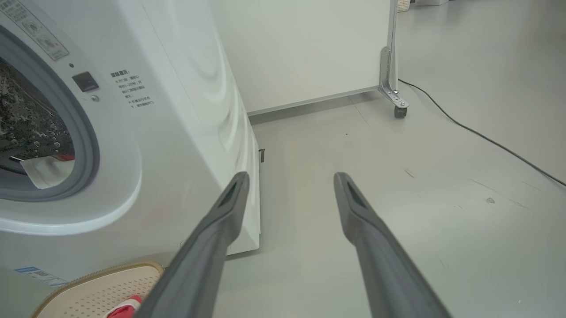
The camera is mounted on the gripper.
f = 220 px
The spot at column 290, row 224 lies at roughly 0.60 m from the camera.
Measured point to point, the caster wheel at column 400, row 110 and the white panel at column 300, row 44 are 0.44 m apart.
Seen from the camera, of the spot at column 38, row 132 and the spot at column 490, row 127 the further one is the spot at column 490, row 127.
In this image, the depth of the white panel at column 300, row 44 is roughly 0.78 m.
From the viewpoint of this photo, the caster wheel at column 400, row 110 is 0.80 m away.
From where the picture was taken, the spot at column 236, row 142 is about 0.53 m away.
Looking through the camera, the spot at column 326, row 225 is about 0.57 m away.
The camera depth at the spot at column 416, row 197 is 0.57 m.
